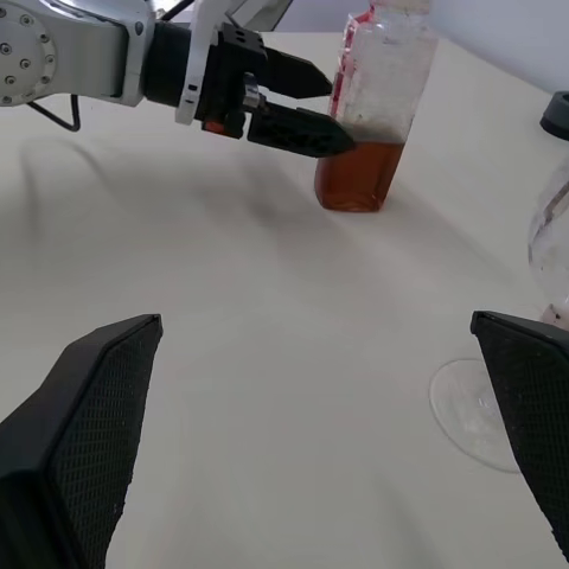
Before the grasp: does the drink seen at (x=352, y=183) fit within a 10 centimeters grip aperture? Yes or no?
yes
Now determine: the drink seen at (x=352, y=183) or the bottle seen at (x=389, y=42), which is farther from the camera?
The drink is the more distant one.
